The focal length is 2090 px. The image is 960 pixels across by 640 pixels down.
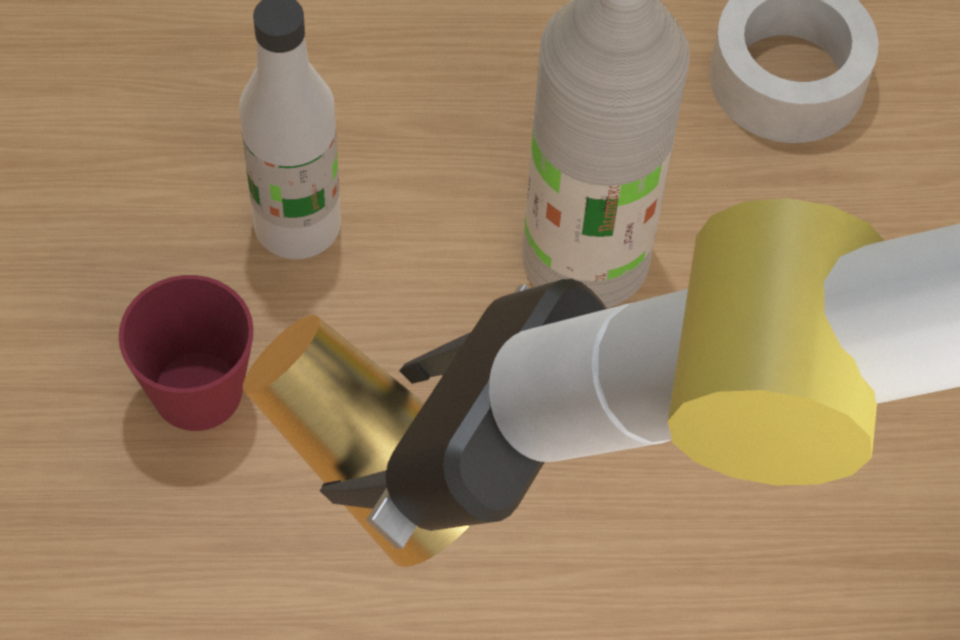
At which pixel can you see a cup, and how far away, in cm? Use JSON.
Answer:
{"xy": [189, 349], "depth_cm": 137.3}

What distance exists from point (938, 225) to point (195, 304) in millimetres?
515

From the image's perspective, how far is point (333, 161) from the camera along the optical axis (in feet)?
4.42

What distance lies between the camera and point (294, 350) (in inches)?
36.60

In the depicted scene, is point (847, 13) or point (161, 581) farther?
point (847, 13)

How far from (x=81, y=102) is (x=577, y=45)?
0.44 m

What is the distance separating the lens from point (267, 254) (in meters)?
1.42

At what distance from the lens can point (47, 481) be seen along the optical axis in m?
1.33

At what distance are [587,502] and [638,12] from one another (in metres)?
0.34

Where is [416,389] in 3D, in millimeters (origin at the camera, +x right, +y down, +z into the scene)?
(-42, 46, 1373)

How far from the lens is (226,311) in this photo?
1331 mm

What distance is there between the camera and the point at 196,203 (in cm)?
143.8

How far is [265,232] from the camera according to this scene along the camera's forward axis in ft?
4.60

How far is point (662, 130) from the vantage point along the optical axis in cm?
123.9

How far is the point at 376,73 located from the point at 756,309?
821 millimetres

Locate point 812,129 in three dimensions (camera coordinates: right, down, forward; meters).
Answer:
(0.233, -0.134, 1.464)

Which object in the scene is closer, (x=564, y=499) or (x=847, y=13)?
(x=564, y=499)

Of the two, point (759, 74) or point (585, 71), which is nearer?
point (585, 71)
